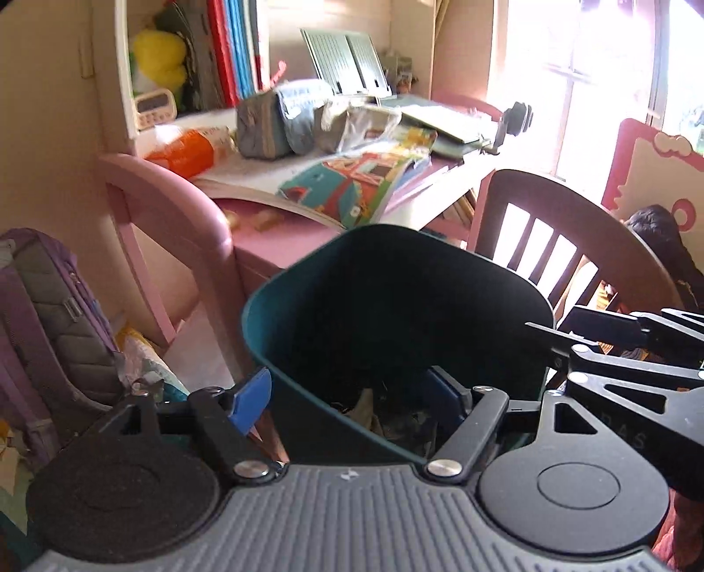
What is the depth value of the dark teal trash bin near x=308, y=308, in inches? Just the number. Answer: 12.8
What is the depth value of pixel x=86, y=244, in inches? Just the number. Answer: 21.9
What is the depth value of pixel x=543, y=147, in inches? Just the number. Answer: 91.0
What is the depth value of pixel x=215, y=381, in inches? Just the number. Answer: 28.1
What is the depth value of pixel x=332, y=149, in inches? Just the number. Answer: 17.2
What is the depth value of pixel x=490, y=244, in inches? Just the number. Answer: 23.3
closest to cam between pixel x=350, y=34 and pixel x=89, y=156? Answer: pixel x=89, y=156
